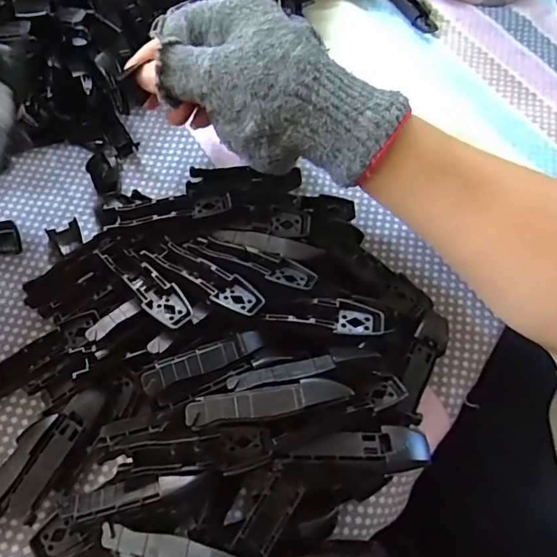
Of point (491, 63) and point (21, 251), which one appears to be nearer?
point (21, 251)

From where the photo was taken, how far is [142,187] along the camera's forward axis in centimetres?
31.3

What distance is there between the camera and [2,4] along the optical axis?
10.60 inches

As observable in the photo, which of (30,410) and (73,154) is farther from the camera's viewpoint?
(73,154)

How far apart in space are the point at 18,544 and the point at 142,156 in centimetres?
22.4

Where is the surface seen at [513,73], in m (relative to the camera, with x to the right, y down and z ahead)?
(0.172, -0.154, 0.383)

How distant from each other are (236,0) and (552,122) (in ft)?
0.82

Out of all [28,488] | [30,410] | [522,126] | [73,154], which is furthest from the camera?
[522,126]

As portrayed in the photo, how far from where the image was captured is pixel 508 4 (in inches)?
16.24

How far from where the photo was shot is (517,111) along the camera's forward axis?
1.219 ft

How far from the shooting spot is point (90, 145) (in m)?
0.32

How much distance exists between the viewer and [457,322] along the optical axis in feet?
1.00

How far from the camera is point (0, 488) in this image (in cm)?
23.0

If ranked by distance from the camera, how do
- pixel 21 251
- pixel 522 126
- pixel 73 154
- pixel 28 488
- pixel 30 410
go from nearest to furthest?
pixel 28 488, pixel 30 410, pixel 21 251, pixel 73 154, pixel 522 126

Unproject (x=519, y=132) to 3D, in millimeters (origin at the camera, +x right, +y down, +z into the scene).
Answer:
(166, -104, 364)

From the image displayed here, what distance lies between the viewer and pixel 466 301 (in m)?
0.31

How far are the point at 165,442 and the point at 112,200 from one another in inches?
5.91

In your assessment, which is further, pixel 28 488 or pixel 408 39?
pixel 408 39

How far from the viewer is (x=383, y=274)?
28.7cm

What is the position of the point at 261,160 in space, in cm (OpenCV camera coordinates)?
(-1.0, -6.4, 26.7)

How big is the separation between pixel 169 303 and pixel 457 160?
16.0 cm

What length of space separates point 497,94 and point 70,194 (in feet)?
1.02
